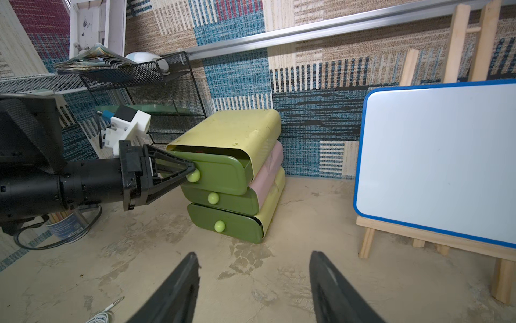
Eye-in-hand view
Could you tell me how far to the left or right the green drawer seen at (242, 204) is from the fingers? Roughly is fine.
3cm to the left
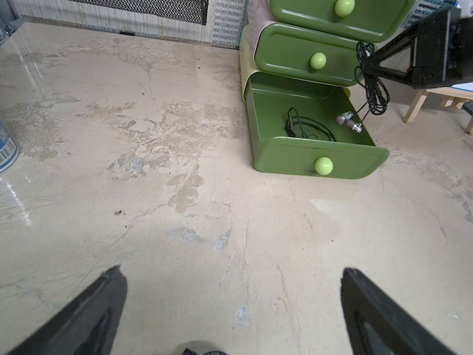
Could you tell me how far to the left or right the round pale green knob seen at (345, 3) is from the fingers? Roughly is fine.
14cm to the right
